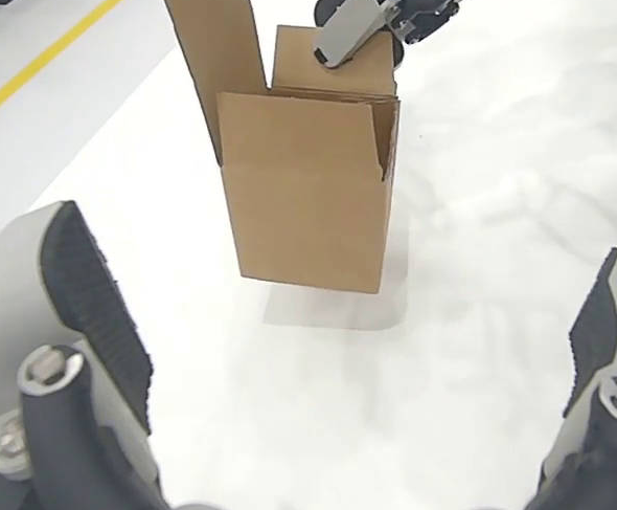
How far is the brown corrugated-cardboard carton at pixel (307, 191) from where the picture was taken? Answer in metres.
0.237m.
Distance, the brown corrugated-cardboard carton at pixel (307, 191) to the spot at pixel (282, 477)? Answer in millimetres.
156mm.
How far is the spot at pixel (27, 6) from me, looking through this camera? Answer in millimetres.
2325mm.
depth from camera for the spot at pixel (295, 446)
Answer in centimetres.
28.5cm.
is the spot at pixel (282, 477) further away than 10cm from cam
Yes.
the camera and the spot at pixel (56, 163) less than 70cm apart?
No.
